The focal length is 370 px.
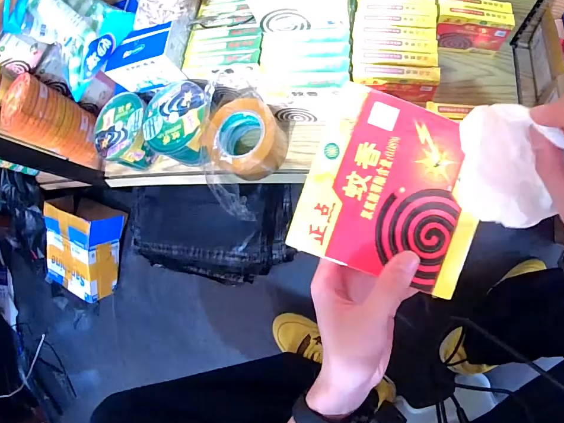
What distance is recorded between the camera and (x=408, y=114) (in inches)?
10.06

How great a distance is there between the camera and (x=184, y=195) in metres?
0.83

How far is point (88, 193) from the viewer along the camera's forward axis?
90.8cm

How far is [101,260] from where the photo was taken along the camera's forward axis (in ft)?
2.67

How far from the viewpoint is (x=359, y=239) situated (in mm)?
265

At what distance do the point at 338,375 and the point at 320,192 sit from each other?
141 millimetres

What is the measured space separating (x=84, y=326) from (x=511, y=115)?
1096mm

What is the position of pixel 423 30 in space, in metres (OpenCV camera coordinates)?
(0.203, -0.291, 0.496)

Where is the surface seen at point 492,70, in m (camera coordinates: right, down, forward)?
(0.385, -0.284, 0.583)

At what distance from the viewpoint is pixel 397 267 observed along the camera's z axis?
0.25 metres

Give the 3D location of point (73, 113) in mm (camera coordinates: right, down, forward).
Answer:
(-479, -211, 695)

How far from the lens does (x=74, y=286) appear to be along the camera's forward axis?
2.730ft

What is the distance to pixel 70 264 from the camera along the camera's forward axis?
825mm

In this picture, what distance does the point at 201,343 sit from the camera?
80.7 cm
